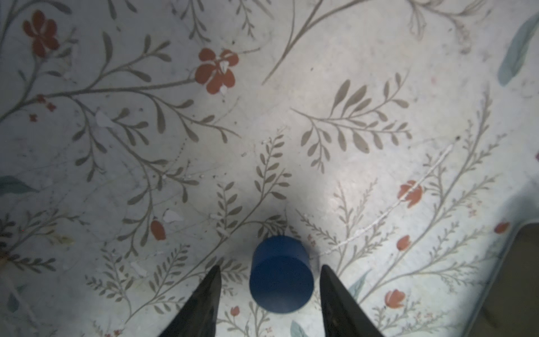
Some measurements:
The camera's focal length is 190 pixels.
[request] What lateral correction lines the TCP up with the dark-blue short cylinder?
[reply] 0.6 cm to the right, approximately.
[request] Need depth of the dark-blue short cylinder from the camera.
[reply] The camera is 8.5 cm from the dark-blue short cylinder.
